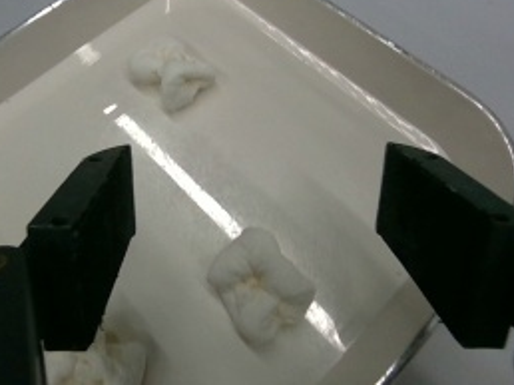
Estimate the true distance between the white tray located at 263,160 and the lumpy white marshmallow located at 265,292.
A) 7.2 cm B) 4.2 cm
Answer:
B
will need to grip the lumpy white marshmallow located at 265,292, how wide is it
A) 2.4 cm B) 3.6 cm
Answer:
A
Of the white tray and the lumpy white marshmallow located at 265,292, which one is farther from the camera?
A) the white tray B) the lumpy white marshmallow
Answer:
A
